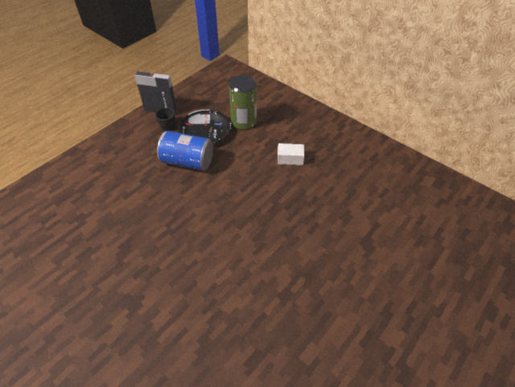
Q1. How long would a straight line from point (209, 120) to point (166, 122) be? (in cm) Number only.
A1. 11

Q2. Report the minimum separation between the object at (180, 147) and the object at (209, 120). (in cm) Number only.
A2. 1

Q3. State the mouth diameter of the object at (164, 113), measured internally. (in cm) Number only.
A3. 4

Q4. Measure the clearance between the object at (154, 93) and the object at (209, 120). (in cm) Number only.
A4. 4

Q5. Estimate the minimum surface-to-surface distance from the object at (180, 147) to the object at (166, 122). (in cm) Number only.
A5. 6

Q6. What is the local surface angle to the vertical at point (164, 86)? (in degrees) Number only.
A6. 0

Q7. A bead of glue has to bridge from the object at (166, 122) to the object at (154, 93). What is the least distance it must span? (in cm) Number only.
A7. 2

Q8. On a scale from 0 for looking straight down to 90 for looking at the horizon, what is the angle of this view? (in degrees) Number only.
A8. 39

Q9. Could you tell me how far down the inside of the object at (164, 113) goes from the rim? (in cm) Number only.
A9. 4

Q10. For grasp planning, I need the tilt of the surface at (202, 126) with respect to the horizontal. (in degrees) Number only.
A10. 0

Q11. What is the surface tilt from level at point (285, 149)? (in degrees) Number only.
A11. 0

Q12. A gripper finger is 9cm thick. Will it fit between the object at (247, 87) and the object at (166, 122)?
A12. Yes.

